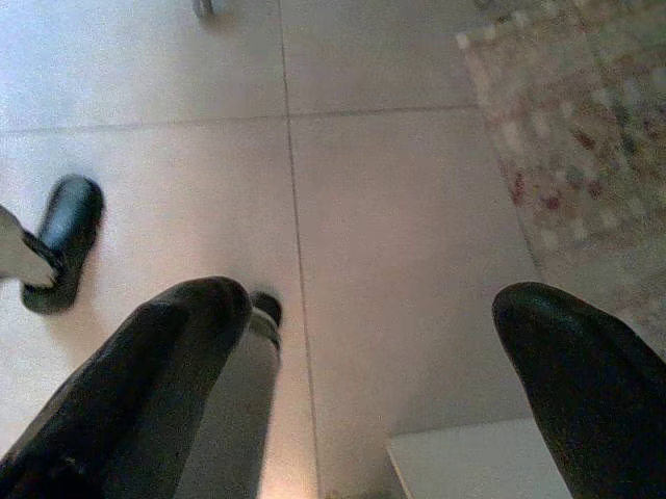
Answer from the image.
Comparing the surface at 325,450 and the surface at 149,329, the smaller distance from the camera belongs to the surface at 149,329.
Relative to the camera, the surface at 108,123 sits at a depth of 55.5cm.
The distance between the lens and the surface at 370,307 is 59.4cm.
